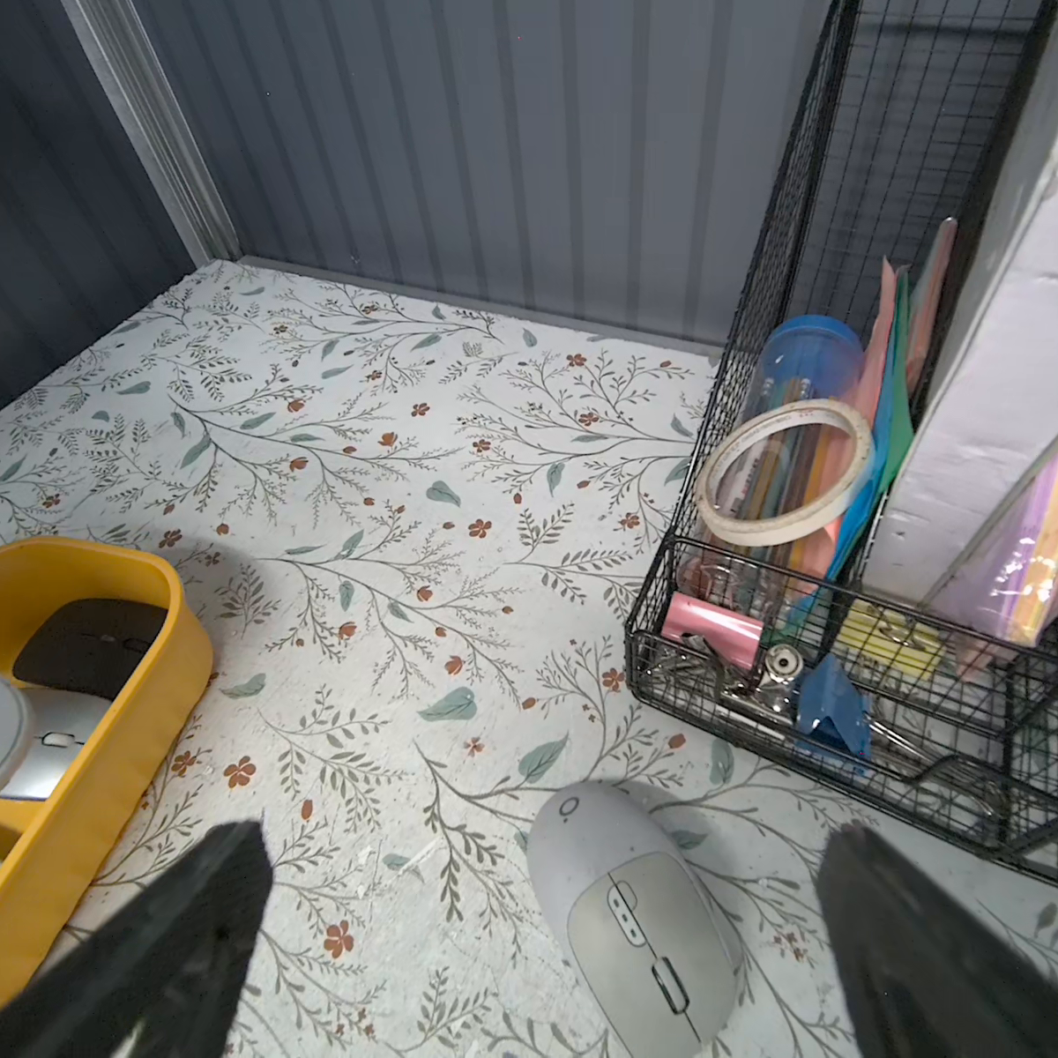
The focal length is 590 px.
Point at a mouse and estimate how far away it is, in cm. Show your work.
Pixel: (637, 923)
Edges: (569, 959), (695, 879)
Span in pixels = √((695 - 569)² + (959 - 879)²) = 149 px
Physical span ≈ 6.0 cm
Depth = focal length · physical span / span in pixels = 590 · 6.0 / 149 = 23.8 cm
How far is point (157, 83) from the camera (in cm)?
62.5
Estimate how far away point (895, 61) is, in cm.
37.0
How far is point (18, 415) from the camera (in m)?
0.559
